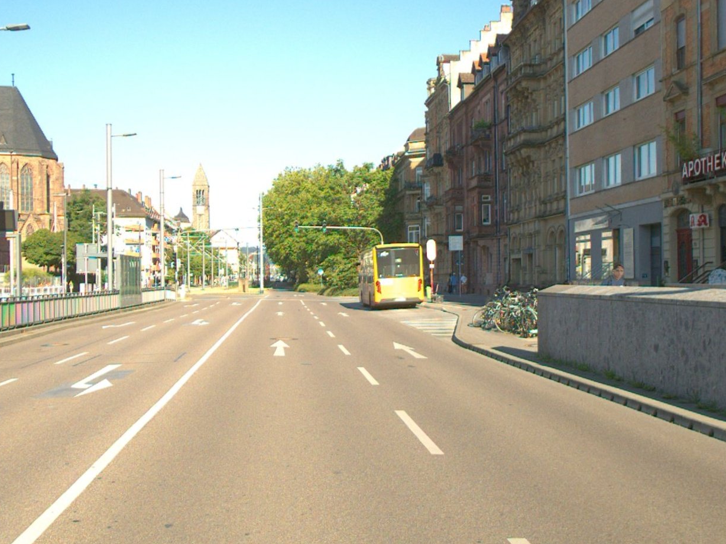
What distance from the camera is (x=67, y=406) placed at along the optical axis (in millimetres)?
12218

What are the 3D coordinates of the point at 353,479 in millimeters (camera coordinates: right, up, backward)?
(-76, -1585, -7630)

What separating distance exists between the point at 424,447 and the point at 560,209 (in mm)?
47367

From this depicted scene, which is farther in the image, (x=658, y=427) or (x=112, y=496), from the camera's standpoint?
(x=658, y=427)

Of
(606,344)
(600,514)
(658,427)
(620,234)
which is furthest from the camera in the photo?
(620,234)

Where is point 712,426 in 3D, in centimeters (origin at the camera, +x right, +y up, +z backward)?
(370, -156, -1035)

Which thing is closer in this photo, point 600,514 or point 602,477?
point 600,514

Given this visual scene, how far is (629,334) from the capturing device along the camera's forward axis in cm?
1431

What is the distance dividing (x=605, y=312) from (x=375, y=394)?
4.17m

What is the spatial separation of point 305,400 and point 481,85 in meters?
63.7

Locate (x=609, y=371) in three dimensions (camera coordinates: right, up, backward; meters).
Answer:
(3.81, -1.47, -15.02)

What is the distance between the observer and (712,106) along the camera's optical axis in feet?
119

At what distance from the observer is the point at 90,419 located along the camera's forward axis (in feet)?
35.9

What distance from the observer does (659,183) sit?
41.6 m

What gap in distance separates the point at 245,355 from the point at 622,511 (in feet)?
45.4

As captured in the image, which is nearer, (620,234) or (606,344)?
(606,344)

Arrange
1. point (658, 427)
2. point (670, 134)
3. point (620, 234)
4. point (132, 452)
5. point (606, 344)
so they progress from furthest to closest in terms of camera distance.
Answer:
point (620, 234)
point (670, 134)
point (606, 344)
point (658, 427)
point (132, 452)

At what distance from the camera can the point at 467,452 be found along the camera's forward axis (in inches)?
354

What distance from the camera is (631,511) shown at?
676 cm

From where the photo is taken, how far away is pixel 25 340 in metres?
27.5

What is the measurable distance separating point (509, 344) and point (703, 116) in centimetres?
1888

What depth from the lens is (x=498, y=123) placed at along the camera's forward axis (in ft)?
231

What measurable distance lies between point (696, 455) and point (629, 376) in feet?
16.9
